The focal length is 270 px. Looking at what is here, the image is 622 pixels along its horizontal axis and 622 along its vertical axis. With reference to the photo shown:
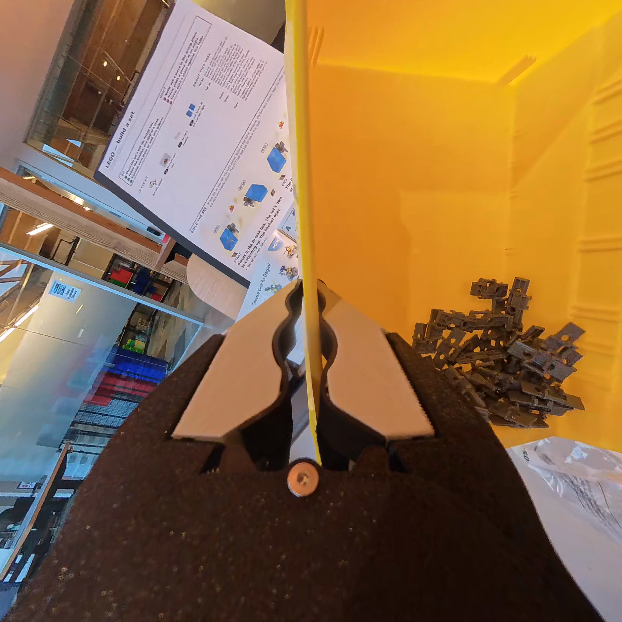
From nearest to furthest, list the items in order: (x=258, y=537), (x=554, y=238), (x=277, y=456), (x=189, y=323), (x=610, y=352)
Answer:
1. (x=258, y=537)
2. (x=610, y=352)
3. (x=554, y=238)
4. (x=277, y=456)
5. (x=189, y=323)

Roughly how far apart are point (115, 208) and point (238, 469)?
399.5 cm

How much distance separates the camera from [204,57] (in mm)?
381

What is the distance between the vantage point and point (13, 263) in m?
3.13

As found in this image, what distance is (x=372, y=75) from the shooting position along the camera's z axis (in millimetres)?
185

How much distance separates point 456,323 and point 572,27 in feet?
0.66

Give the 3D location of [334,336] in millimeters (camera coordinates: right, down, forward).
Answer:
(9, 9, 97)

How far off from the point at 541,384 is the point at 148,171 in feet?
1.80

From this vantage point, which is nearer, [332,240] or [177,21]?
[332,240]

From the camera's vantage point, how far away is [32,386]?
12.244 feet

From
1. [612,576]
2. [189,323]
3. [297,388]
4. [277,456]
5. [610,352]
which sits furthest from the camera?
[189,323]

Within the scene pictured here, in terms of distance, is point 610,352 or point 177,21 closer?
point 610,352

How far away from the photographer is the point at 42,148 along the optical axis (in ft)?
9.35

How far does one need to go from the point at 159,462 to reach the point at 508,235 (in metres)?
0.28

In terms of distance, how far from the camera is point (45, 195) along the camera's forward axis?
1.89 m

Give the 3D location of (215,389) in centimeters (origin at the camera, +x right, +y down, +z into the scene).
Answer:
(-2.7, 2.2, 7.6)

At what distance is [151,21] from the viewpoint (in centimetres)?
341.4

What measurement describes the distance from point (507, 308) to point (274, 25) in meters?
4.13

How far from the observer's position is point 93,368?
393.2cm

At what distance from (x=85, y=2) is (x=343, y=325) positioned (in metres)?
4.24

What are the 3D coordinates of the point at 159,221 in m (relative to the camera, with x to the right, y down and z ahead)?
(-0.233, -0.138, 0.412)

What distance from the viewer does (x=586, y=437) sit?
0.637ft
